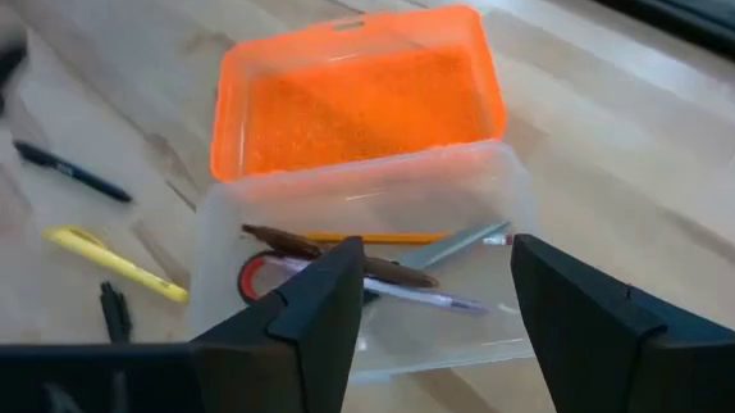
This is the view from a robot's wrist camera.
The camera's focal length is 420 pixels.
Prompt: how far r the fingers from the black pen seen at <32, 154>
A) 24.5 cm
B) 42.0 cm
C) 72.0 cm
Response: B

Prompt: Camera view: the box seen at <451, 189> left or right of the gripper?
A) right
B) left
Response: A

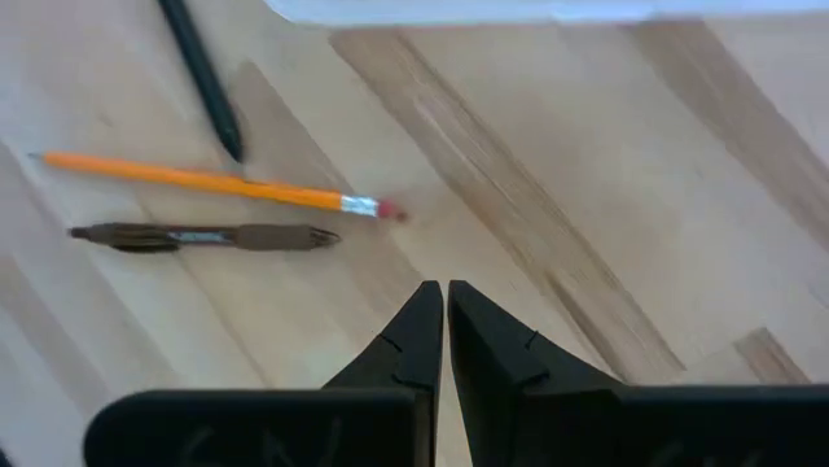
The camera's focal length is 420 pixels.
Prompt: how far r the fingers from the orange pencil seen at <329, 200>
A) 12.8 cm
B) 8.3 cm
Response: B

